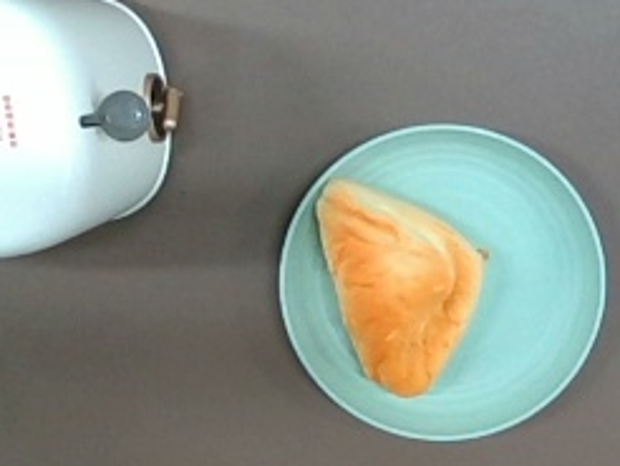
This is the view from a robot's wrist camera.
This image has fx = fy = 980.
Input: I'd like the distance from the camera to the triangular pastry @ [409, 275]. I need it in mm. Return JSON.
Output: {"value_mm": 568}
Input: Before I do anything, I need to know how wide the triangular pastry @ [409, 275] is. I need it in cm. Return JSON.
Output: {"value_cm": 9.4}
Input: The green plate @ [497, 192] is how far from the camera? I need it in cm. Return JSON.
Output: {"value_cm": 60.0}
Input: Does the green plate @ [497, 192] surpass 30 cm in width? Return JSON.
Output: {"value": false}
